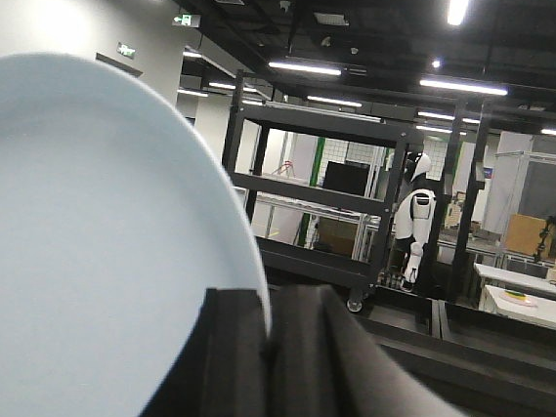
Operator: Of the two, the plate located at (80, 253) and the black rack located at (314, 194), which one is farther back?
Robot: black rack
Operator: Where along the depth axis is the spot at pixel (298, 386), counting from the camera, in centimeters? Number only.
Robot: 8.2
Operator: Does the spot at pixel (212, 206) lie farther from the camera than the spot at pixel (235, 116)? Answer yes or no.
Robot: No.
